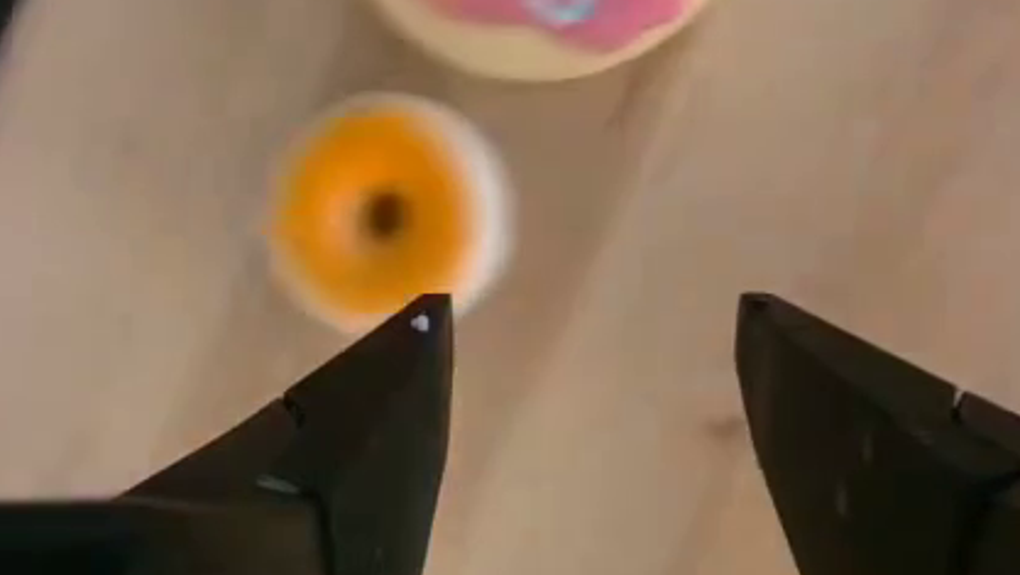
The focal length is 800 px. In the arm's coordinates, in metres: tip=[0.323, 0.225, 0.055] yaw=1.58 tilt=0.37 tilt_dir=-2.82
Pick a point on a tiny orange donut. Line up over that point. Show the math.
Tiny orange donut: at (380, 216)
Going straight down, the gripper lands at: (621, 289)
Error right in the image ≈ -0.047 m
Error up in the image ≈ 0.015 m
Image right, in the arm's axes = (cos(yaw), sin(yaw)) = (cos(1.58), sin(1.58)) = (-0.009, 1.000)
Image up, in the arm's axes = (-sin(yaw), cos(yaw)) = (-1.000, -0.009)
Move = error right × image right + error up × image up = -0.047 × (-0.009, 1.000) + 0.015 × (-1.000, -0.009) = (-0.015, -0.047) m
Goal = tip + move = (0.323, 0.225) + (-0.015, -0.047) = (0.308, 0.178) m
Length of the move = √((-0.015)² + (-0.047)²) = 0.049 m
Already lined up (within 0.02 m)? 0.049 ≥ 0.02, so no
